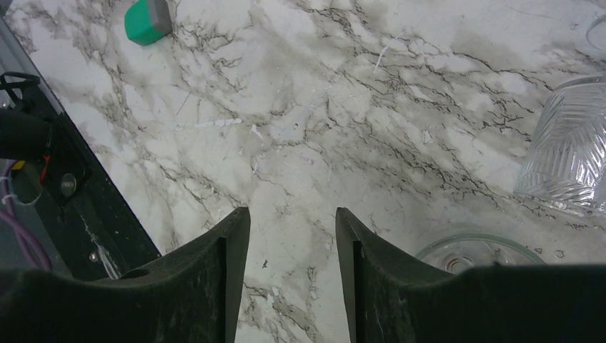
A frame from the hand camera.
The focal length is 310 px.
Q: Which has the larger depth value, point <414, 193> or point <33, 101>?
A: point <33, 101>
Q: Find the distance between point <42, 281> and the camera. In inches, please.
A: 1.4
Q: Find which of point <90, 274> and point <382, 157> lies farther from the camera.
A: point <90, 274>
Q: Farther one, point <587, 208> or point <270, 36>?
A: point <270, 36>
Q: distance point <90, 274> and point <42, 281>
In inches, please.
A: 16.8
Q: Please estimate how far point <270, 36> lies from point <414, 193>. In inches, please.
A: 8.1
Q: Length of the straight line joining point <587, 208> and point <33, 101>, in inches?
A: 24.9
